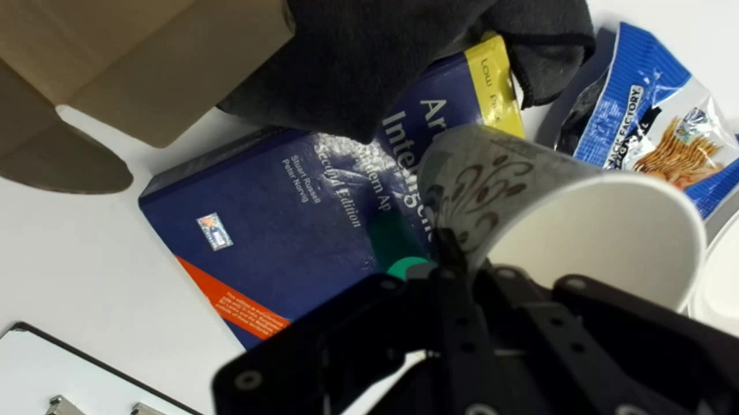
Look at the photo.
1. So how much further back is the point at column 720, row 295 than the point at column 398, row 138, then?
180 mm.
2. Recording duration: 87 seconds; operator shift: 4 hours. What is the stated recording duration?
87 seconds.
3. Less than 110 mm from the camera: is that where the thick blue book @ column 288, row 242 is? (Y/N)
N.
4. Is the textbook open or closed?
It is closed.
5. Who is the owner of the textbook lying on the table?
The photo cannot show that.
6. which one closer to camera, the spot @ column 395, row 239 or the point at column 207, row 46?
The point at column 207, row 46.
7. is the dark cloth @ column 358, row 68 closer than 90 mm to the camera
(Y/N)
N.
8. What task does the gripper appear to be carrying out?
It appears to be handling a patterned white cup above a cluttered table.
